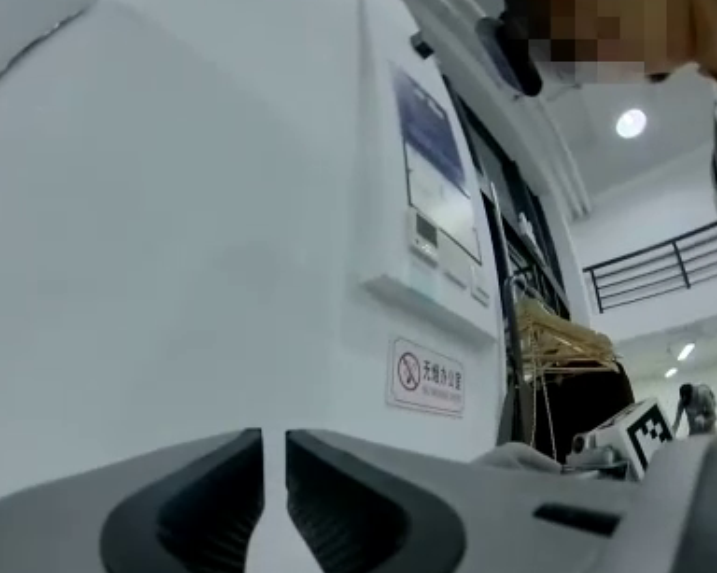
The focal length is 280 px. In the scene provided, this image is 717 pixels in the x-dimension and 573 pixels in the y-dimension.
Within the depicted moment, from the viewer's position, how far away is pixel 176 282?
25.5 cm

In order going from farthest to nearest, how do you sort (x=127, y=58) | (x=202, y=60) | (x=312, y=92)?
1. (x=312, y=92)
2. (x=202, y=60)
3. (x=127, y=58)

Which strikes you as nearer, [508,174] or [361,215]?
[361,215]

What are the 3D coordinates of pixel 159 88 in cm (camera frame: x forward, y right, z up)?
(29.1, -26.3, 29.7)

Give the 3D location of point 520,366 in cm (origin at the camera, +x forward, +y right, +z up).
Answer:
(66.9, 39.8, -18.7)

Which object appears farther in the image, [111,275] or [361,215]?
[361,215]

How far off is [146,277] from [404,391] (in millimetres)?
421

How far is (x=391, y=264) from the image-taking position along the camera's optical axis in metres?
0.461

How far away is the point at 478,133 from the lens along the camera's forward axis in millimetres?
3827

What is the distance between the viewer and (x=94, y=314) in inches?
7.30

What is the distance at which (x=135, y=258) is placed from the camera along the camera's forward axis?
0.745ft

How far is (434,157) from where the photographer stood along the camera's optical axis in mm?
750

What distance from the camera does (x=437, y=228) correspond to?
61.1 cm

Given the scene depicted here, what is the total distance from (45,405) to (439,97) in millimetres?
1445

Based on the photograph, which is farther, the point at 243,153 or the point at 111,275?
the point at 243,153

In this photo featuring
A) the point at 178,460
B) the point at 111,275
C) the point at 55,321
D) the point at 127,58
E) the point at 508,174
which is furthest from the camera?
the point at 508,174

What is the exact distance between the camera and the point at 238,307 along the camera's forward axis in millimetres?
302

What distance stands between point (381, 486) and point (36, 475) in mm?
290

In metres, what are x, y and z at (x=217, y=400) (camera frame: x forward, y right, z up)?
(0.254, -0.142, -0.121)

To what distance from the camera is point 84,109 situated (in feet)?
0.678

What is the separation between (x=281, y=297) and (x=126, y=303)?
186 millimetres

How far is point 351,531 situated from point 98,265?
29.6 centimetres

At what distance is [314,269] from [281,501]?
0.306m
